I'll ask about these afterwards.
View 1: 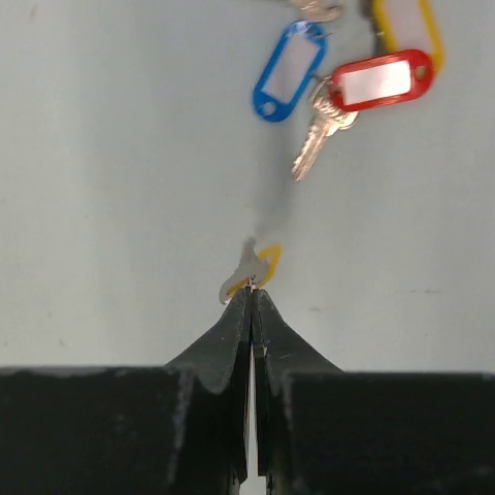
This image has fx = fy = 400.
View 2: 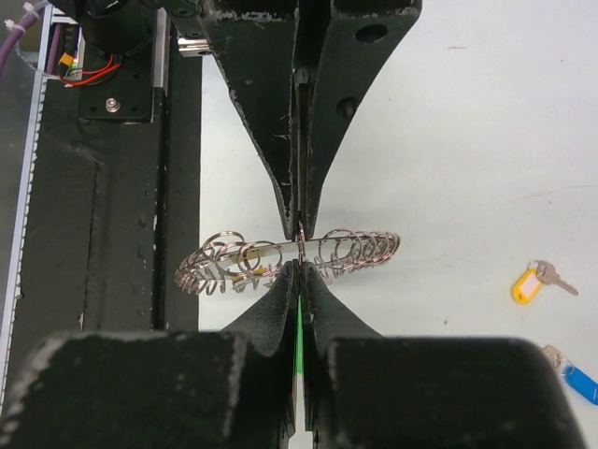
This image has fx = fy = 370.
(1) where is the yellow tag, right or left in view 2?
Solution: right
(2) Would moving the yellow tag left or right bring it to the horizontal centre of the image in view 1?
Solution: left
